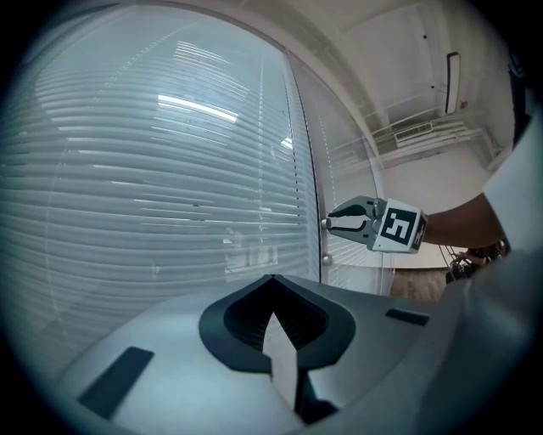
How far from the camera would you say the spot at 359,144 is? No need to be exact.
Roughly 87cm.
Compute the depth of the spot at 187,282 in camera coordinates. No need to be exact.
That's 14cm.
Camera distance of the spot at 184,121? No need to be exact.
Roughly 15cm.
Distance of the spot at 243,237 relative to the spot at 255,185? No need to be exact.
It's about 9cm.
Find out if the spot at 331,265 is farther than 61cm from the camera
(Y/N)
N
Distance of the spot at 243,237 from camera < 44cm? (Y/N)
Y
